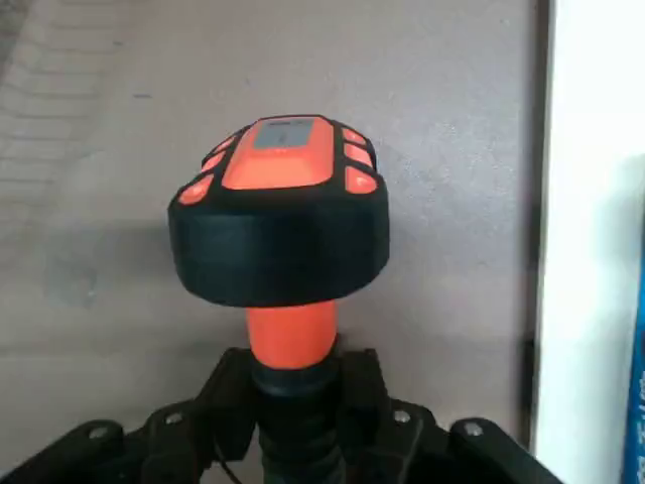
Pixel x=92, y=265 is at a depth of twenty-one centimetres.
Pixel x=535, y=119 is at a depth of eighteen centimetres.
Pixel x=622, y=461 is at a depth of nineteen centimetres.
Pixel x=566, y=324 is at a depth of nineteen centimetres.
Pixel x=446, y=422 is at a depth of twenty centimetres.
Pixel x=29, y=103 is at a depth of twenty centimetres.
